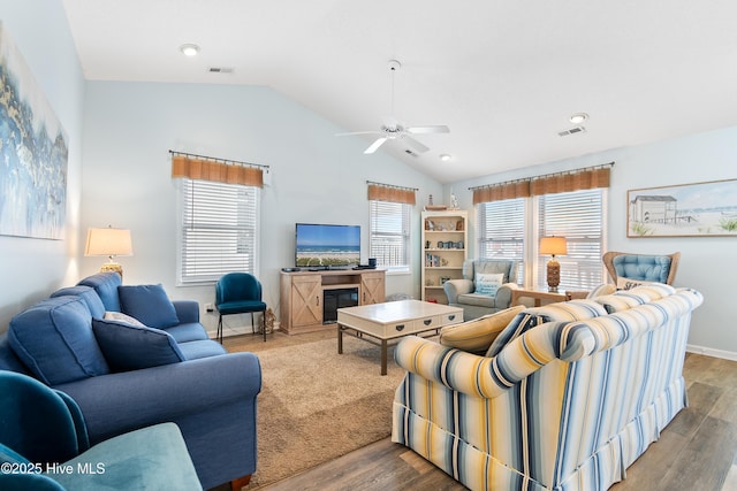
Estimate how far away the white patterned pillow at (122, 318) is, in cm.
201.2
